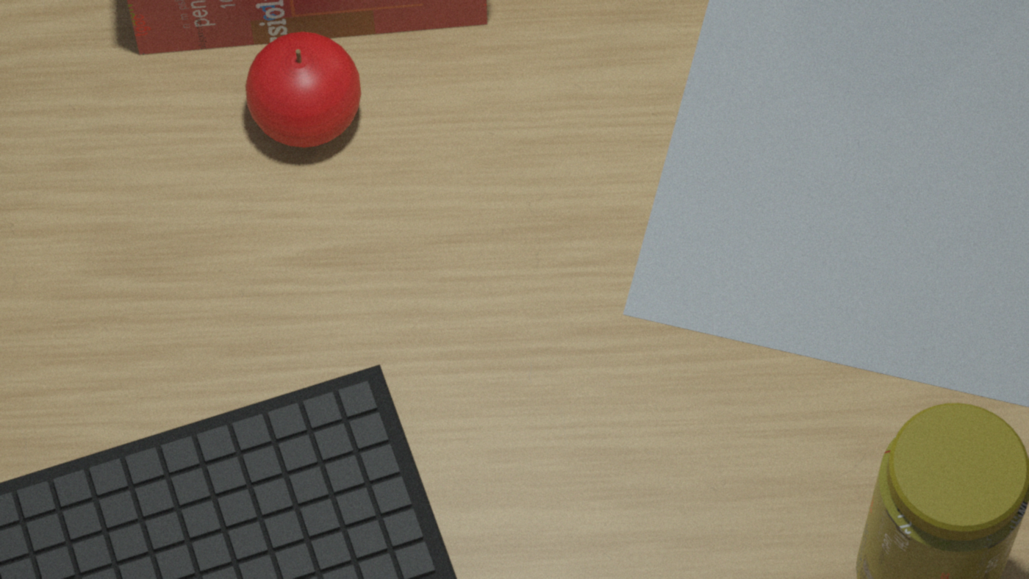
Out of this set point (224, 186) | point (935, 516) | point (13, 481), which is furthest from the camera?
point (224, 186)

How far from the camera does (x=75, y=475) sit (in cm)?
146.8

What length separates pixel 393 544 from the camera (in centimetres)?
144.9

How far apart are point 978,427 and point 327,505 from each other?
0.335m

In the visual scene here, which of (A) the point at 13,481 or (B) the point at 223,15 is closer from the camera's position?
(A) the point at 13,481

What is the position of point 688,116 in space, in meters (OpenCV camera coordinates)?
(0.095, -0.095, 1.583)

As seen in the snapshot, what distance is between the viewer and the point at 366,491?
1463mm

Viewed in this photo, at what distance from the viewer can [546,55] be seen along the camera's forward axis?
5.257 feet

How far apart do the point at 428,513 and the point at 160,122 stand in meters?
0.284

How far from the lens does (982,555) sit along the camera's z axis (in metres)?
1.345

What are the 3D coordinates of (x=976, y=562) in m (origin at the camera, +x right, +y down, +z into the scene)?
(0.216, 0.128, 1.351)

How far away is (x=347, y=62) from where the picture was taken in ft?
5.072

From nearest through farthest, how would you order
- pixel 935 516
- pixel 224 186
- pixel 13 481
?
1. pixel 935 516
2. pixel 13 481
3. pixel 224 186

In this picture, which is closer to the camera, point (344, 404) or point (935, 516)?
point (935, 516)

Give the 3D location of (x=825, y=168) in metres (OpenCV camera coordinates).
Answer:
(0.169, -0.066, 1.567)

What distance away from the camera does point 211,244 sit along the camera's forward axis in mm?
1549

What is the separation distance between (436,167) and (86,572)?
0.974ft

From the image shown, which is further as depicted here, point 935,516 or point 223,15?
point 223,15

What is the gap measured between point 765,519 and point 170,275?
34.3 centimetres

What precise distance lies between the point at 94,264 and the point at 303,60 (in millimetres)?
157

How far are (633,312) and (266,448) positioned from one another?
0.209 m

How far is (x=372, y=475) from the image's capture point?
1467 mm

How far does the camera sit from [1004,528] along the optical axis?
1.339m
